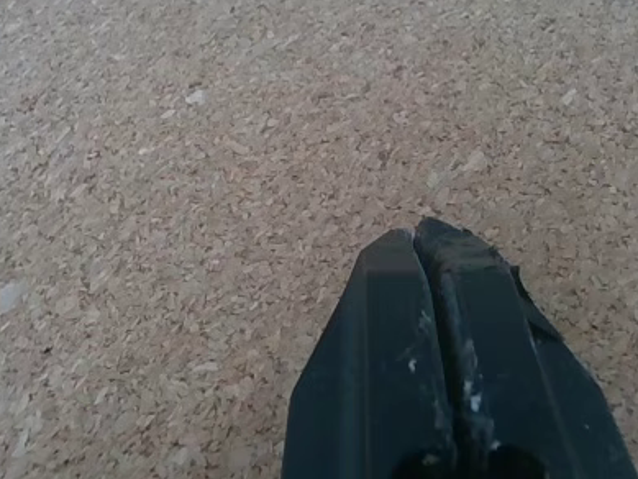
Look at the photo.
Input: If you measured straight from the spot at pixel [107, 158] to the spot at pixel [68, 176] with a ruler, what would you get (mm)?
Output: 8 mm
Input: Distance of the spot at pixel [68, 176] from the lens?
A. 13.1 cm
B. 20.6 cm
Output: A
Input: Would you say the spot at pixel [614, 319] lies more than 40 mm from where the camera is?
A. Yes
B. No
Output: A
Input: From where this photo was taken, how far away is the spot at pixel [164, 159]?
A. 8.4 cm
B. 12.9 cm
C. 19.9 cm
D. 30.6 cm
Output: B
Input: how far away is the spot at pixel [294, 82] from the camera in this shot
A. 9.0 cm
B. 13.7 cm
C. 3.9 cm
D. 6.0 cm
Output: B
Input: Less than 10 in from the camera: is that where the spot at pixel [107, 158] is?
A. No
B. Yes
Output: B
